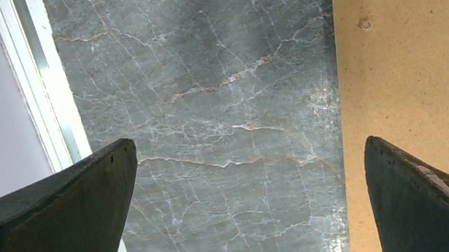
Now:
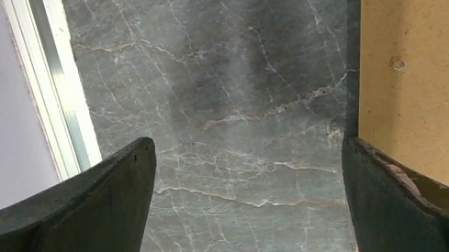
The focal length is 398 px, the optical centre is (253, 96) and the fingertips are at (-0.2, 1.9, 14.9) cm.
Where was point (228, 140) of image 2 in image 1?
[192, 110]
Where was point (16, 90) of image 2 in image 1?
[7, 88]
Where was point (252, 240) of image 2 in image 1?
[222, 199]
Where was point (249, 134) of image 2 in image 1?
[209, 103]
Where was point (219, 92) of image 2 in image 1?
[181, 68]
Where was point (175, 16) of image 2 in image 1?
[139, 7]
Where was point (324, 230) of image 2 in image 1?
[280, 183]
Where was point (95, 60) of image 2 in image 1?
[74, 49]
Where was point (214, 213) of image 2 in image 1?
[187, 178]
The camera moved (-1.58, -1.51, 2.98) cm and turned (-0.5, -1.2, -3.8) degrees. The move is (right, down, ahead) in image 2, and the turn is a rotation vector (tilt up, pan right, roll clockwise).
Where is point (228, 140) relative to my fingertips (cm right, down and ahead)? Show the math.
Match in image 1: (192, 110)
Lens distortion: small
Corrected for the turn = (192, 110) rotated by (0.5, 1.2, 3.8) degrees = (200, 103)
Disparity in y = 103 - 140 = -37 px
Pixels from centre = 103 - 96 = 7 px
Depth = (focal length * move down - pixels from centre * move ahead) / disparity = (398 * (-1.51) - 7 * 2.98) / (-37) = (-600.98 - 20.86) / (-37) = -621.84 / (-37) = 16.8 cm
Right of the camera = (x - centre x) * depth / focal length = (228 - 253) * 16.8 / 398 = -1.1 cm
Down from the camera = (y - centre y) * depth / focal length = (140 - 96) * 16.8 / 398 = 1.9 cm
From the fingertips = (right, down, depth) - fingertips = (-1.1, 1.9, 16.8) - (-0.2, 1.9, 14.9) = (-0.9, 0.0, 1.9) cm
Would closing now pinch that exact spot? maybe
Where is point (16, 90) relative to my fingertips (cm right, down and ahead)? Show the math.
Match in image 1: (7, 88)
Lens distortion: small
Corrected for the turn = (7, 88) rotated by (0.5, 1.2, 3.8) degrees = (19, 69)
Disparity in y = 69 - 90 = -21 px
Pixels from centre = 69 - 96 = -27 px
Depth = (focal length * move down - pixels from centre * move ahead) / disparity = (398 * (-1.51) - (-27) * 2.98) / (-21) = (-600.98 - (-80.46)) / (-21) = -520.52 / (-21) = 24.8 cm
Right of the camera = (x - centre x) * depth / focal length = (16 - 253) * 24.8 / 398 = -14.8 cm
Down from the camera = (y - centre y) * depth / focal length = (90 - 96) * 24.8 / 398 = -0.4 cm
From the fingertips = (right, down, depth) - fingertips = (-14.8, -0.4, 24.8) - (-0.2, 1.9, 14.9) = (-14.6, -2.3, 9.9) cm
Would closing now pinch that exact spot? no
